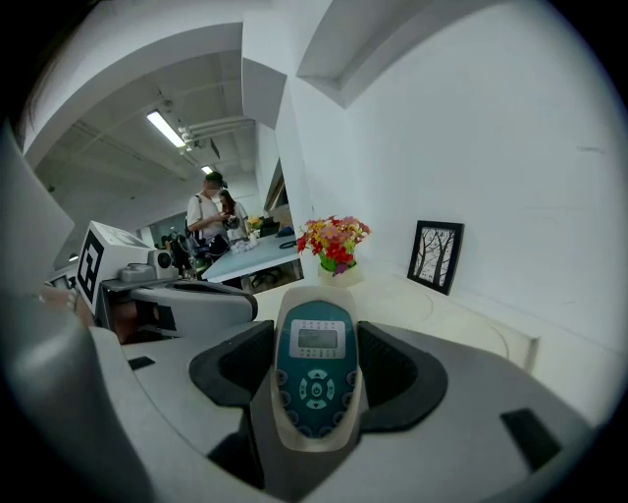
Input: How much extra distance from the camera does the surface at (193, 160) have compared with the surface at (311, 221)? A rough figure will do.
Output: 227 cm
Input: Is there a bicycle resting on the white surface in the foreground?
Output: No, there is not.
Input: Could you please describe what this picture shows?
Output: A gripper holds a teal and beige handheld controller above a pale surface with colourful flowers and a black-framed tree picture, while people stand near a table in the background.
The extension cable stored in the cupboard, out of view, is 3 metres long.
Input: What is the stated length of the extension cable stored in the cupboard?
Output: 3 metres
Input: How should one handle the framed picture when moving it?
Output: Hold it gently by the edges of its frame and avoid pressing on its front.
